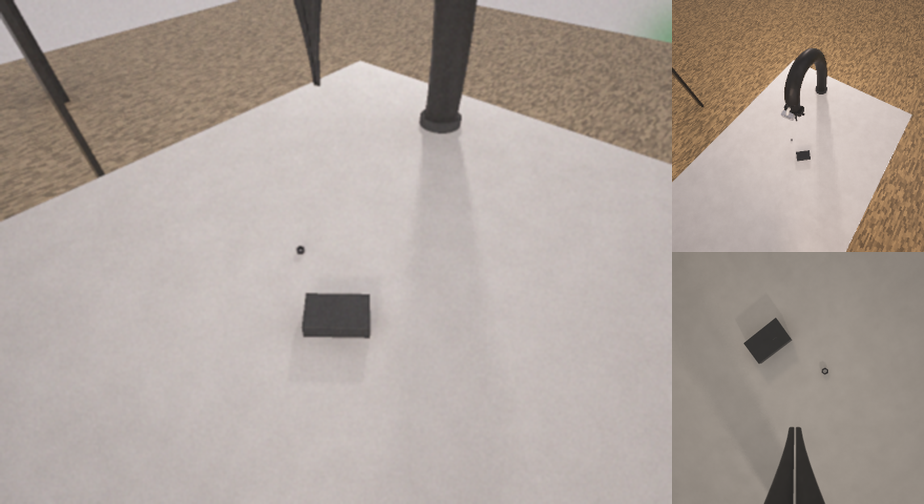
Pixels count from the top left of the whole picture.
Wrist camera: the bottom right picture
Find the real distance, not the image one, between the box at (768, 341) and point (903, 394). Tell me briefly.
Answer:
Somewhere around 304 millimetres.
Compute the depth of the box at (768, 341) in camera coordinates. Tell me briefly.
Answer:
It's 338 millimetres away.
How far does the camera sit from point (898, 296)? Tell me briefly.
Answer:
Around 334 millimetres.
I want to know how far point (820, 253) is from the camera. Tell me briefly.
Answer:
It's roughly 331 millimetres from the lens.
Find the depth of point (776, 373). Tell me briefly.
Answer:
Roughly 371 millimetres from the viewpoint.
